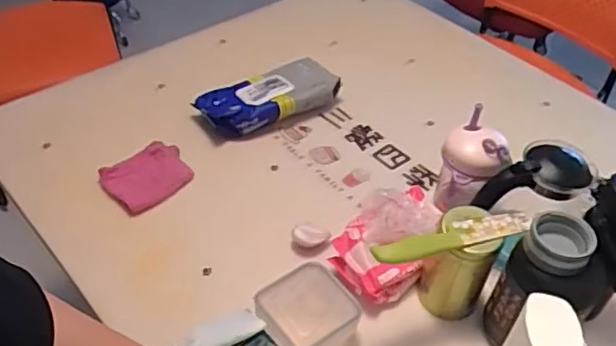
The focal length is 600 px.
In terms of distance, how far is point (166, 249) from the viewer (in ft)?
2.869

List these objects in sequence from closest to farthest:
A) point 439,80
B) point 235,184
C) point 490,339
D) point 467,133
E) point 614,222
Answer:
1. point 614,222
2. point 490,339
3. point 467,133
4. point 235,184
5. point 439,80

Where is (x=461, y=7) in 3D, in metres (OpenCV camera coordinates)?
(0.478, -0.515, 1.877)

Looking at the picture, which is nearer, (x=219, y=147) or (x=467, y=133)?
(x=467, y=133)

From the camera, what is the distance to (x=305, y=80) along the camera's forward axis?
1080 mm

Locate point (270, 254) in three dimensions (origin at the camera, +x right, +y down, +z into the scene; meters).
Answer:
(-0.054, 0.119, 0.880)

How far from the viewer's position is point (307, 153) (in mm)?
1037

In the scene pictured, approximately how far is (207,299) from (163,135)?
320 millimetres

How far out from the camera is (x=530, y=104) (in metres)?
1.222

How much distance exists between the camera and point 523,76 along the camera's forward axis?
1.222m

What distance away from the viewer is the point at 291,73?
1095 millimetres

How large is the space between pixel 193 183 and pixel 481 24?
1.249 metres

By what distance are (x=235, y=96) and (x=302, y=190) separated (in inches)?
8.53

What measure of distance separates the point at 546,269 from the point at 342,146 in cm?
45.4

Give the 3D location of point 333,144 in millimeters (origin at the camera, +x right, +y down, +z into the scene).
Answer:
(45, -49, 1054)

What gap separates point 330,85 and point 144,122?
1.088ft

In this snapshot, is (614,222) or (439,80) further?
(439,80)

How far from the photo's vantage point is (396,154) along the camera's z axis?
1049 mm

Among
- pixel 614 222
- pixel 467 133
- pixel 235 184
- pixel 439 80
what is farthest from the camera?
pixel 439 80

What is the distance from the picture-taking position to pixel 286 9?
1.302 meters

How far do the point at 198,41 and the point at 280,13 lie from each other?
21.8 centimetres

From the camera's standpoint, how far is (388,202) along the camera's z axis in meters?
0.875
